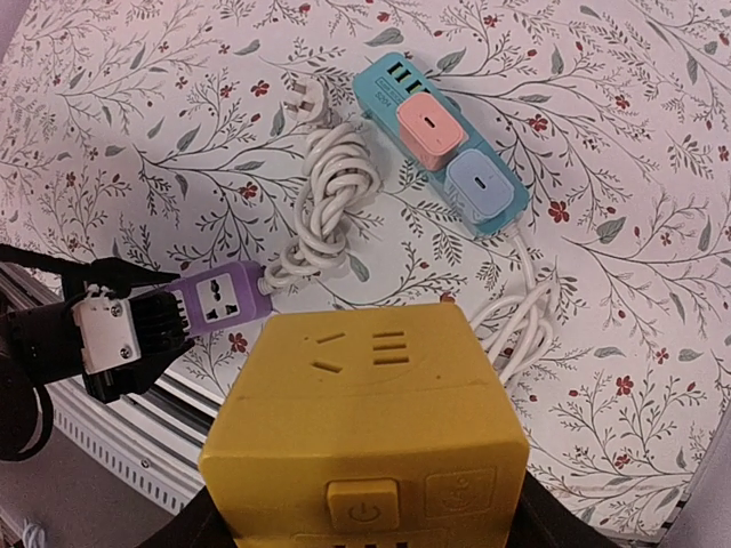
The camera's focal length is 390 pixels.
Prompt: what is distance of pixel x=193, y=290 to the camera
A. 22 in B. 42 in C. 12 in
Response: C

Prompt: what is distance of pixel x=505, y=194 to the camera
A. 6 in B. 9 in
Response: B

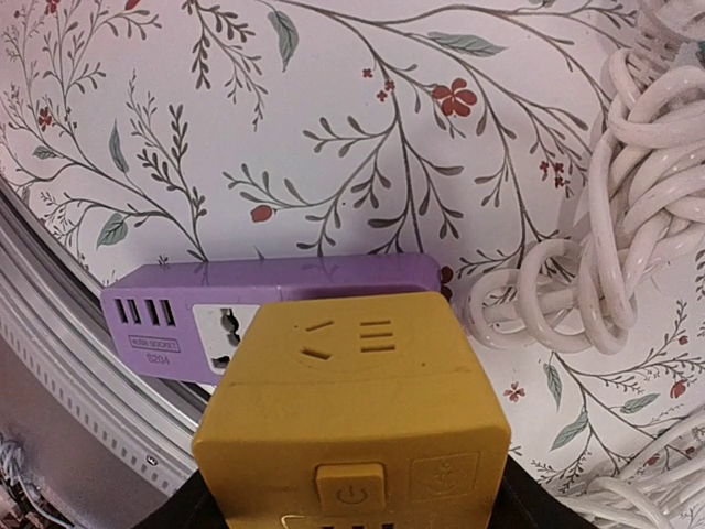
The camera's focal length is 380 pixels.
Prompt: what is distance of pixel x=524, y=335 to the camera
A. 5 in B. 19 in C. 35 in D. 10 in
Response: A

Prompt: what is distance of pixel x=378, y=211 to the camera
A. 10 in B. 6 in
Response: B

